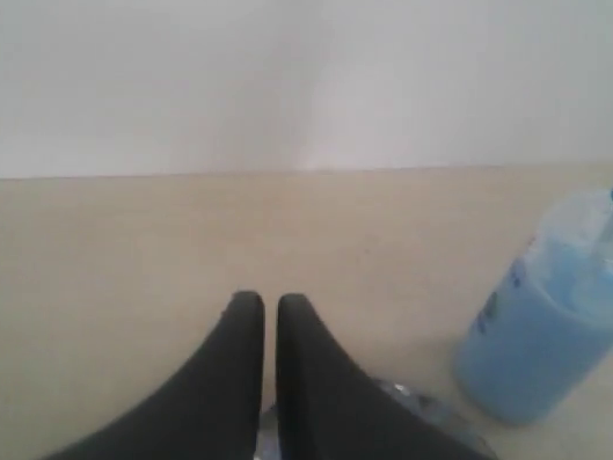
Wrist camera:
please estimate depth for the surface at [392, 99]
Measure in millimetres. approx. 623 millimetres
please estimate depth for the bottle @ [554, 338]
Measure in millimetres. approx. 359 millimetres
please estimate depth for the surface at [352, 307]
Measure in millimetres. approx. 507 millimetres
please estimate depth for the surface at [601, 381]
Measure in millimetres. approx. 492 millimetres
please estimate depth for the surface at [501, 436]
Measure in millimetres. approx. 437 millimetres
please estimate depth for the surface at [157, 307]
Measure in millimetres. approx. 466 millimetres
